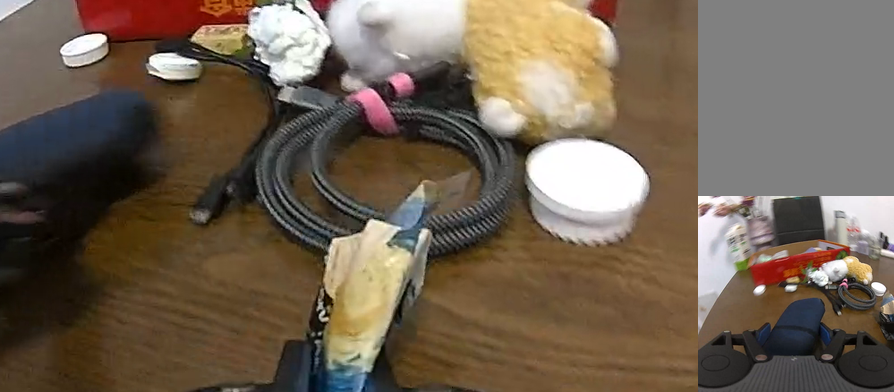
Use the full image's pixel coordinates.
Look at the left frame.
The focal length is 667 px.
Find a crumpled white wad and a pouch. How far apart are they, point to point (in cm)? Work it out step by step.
Crumpled white wad: pixel (292, 41), depth ≈ 28.6 cm
Pouch: pixel (63, 130), depth ≈ 22.9 cm
Difference across the image ≈ 9.2 cm
Depth difference = 28.6 - 22.9 = 5.7 cm
Distance = √(difference across the image² + depth difference²) = √(9.2² + 5.7²) = 10.8 cm
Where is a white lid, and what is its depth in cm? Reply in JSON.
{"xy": [587, 184], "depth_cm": 20.6}
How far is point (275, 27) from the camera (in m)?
0.291
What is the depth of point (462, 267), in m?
0.205
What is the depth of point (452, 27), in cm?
26.9
